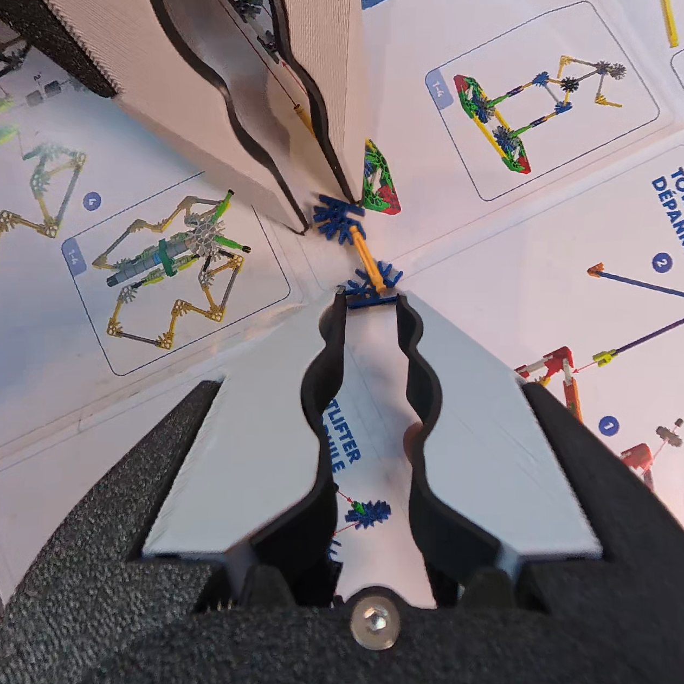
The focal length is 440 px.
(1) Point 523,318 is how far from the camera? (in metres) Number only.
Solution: 0.147
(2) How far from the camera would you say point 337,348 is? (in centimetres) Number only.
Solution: 12.8
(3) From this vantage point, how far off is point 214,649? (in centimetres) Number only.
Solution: 5.0
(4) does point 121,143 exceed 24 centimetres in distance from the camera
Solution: no
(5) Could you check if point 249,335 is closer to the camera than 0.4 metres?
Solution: yes
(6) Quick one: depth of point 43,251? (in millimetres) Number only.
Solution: 171
